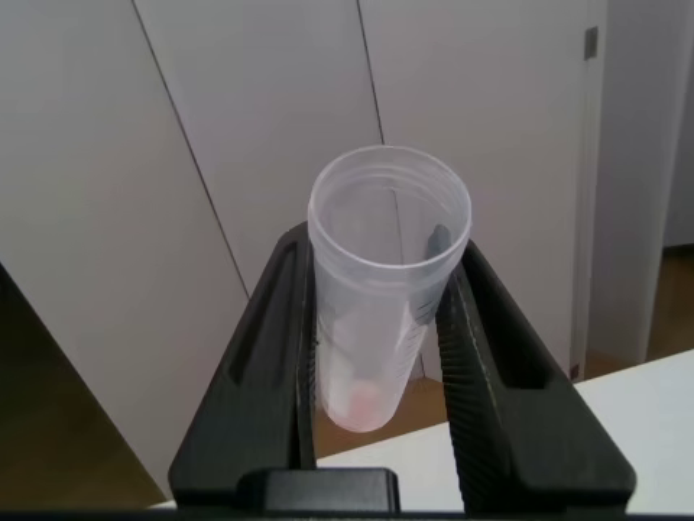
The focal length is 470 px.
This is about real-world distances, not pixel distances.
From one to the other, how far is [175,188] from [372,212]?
0.920m

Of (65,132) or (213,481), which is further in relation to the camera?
(65,132)

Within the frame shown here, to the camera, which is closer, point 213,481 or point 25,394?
point 213,481

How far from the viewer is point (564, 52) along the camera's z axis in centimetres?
74.2

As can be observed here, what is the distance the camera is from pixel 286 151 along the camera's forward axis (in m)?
0.985

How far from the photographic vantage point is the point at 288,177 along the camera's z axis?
1.015 metres

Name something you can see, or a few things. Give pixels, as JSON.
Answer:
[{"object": "clear test tube", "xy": [378, 290]}]

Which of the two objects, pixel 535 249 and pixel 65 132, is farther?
pixel 535 249

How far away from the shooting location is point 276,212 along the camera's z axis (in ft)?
3.442

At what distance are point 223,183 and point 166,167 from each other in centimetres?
12.0

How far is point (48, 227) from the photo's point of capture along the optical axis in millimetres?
851

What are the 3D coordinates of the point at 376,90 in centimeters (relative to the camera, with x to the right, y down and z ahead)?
(6.0, -34.8, 95.7)

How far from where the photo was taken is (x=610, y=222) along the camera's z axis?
1.107 meters

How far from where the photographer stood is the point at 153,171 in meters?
0.915

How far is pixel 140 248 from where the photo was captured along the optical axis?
0.957 meters

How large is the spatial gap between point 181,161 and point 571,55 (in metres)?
0.725

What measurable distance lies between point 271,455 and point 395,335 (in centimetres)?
5.0

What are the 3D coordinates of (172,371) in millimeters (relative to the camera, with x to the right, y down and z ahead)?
(-416, 264, 1098)
